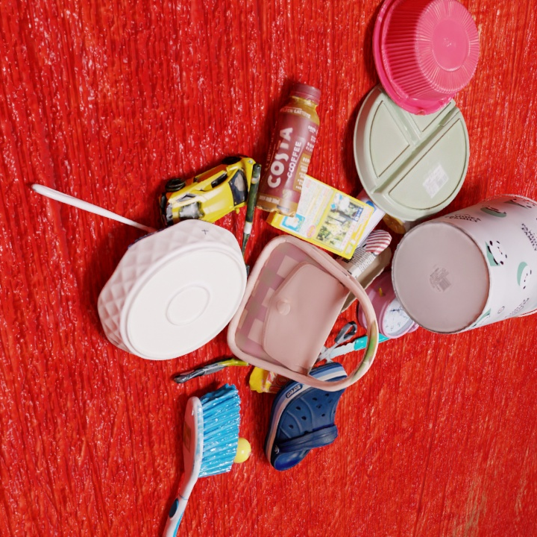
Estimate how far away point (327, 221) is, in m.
0.983
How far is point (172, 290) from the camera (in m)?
0.856
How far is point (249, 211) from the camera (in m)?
0.919
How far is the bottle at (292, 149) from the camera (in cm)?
92.2
